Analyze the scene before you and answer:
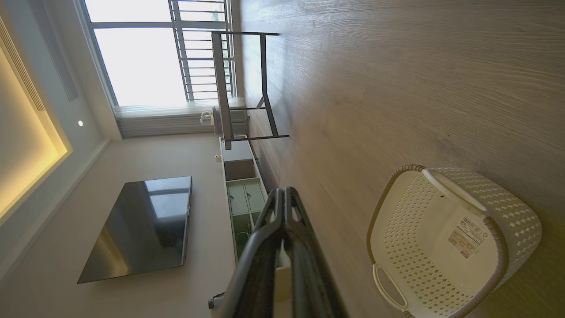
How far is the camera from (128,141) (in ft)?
10.896

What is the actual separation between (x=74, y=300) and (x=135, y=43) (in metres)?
3.229

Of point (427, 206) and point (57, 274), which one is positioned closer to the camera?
point (427, 206)

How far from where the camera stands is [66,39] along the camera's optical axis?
2.647 m

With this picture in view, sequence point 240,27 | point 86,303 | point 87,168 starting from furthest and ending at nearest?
1. point 240,27
2. point 87,168
3. point 86,303

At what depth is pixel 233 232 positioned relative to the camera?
160.8cm

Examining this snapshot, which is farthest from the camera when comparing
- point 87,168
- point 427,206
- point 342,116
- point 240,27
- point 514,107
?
point 240,27

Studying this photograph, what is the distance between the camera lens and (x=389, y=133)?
2.086 ft

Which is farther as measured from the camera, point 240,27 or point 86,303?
point 240,27

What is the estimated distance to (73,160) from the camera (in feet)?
8.647

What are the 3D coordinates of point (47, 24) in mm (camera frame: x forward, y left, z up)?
(2419, 2782, 1581)

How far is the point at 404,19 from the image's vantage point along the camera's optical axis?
0.540 meters

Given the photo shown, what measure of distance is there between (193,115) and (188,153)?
0.742 metres

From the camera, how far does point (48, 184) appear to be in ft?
7.182

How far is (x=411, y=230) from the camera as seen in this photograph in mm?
495

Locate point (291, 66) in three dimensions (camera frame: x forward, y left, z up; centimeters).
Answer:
(141.1, -6.4, 58.8)

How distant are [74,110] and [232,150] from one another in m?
2.260

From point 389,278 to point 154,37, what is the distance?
156.51 inches

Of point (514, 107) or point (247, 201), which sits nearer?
point (514, 107)

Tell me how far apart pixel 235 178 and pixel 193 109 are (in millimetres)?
1827

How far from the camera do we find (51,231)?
6.242ft

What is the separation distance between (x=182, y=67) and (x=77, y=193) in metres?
2.228

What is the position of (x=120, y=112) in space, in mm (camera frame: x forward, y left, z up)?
(3301, 2479, 692)
